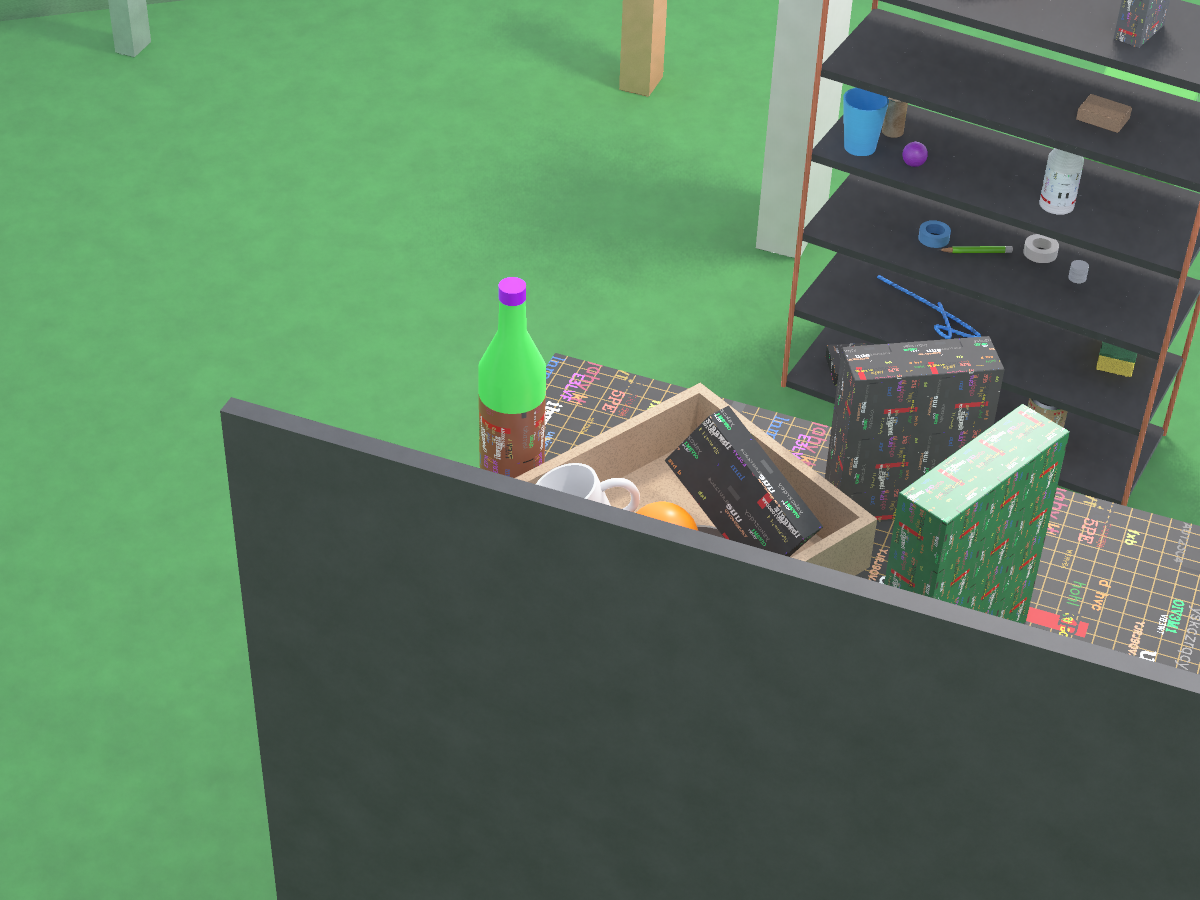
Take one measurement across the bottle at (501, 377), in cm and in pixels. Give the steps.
Real span ≈ 7.4 cm
Endpoints: (478, 377), (545, 377)
Apparent span = 545 - 478 = 67 px
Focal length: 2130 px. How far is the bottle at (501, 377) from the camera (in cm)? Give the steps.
Depth = focal length · real span / apparent span = 2130 · 7.4 / 67 = 235.3 cm
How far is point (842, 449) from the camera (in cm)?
241.9
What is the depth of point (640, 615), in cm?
181.3
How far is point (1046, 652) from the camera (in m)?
1.67
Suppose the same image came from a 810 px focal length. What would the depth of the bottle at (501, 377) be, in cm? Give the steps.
Depth = focal length · real span / apparent span = 810 · 7.4 / 67 = 89.5 cm
